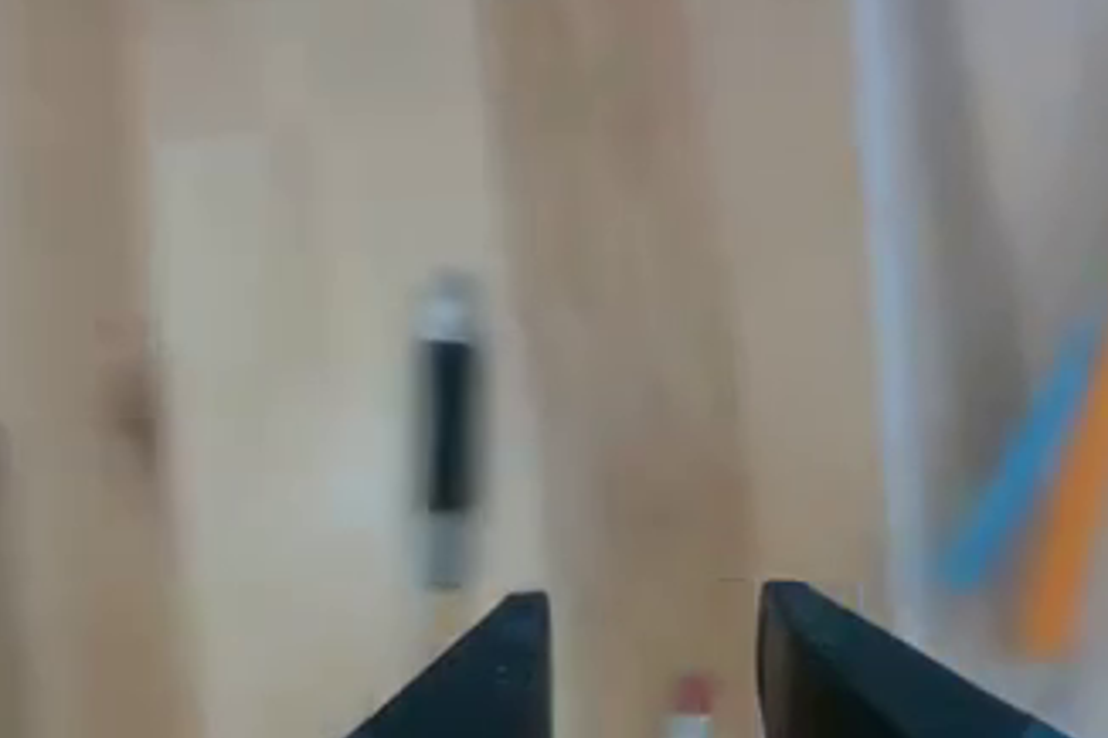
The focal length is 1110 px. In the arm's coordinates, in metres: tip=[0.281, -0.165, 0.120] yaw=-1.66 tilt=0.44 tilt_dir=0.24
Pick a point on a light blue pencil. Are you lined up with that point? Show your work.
Light blue pencil: at (987, 535)
Spot straight below the gripper: (690, 572)
Error right in the image ~ 0.061 m
Error up in the image ~ 0.007 m
Image right, in the arm's axes = (cos(yaw), sin(yaw)) = (cos(-1.66), sin(-1.66)) = (-0.089, -0.996)
Image up, in the arm's axes = (-sin(yaw), cos(yaw)) = (0.996, -0.089)
Move = error right * image right + error up * image up = 0.061 * (-0.089, -0.996) + 0.007 * (0.996, -0.089) = (0.002, -0.061) m
Goal = tip + move = (0.281, -0.165) + (0.002, -0.061) = (0.283, -0.226) m
Distance to move = sqrt(0.002**2 + (-0.061)**2) = 0.061 m
Lined up (within 0.02 m)? 0.061 >= 0.02, so no
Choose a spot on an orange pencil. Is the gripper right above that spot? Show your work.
Orange pencil: at (1055, 586)
Spot straight below the gripper: (690, 572)
Error right in the image ~ 0.074 m
Error up in the image ~ -0.003 m
Image right, in the arm's axes = (cos(yaw), sin(yaw)) = (cos(-1.66), sin(-1.66)) = (-0.089, -0.996)
Image up, in the arm's axes = (-sin(yaw), cos(yaw)) = (0.996, -0.089)
Move = error right * image right + error up * image up = 0.074 * (-0.089, -0.996) + (-0.003) * (0.996, -0.089) = (-0.010, -0.073) m
Goal = tip + move = (0.281, -0.165) + (-0.010, -0.073) = (0.271, -0.238) m
Distance to move = sqrt((-0.010)**2 + (-0.073)**2) = 0.074 m
Lined up (within 0.02 m)? 0.074 >= 0.02, so no
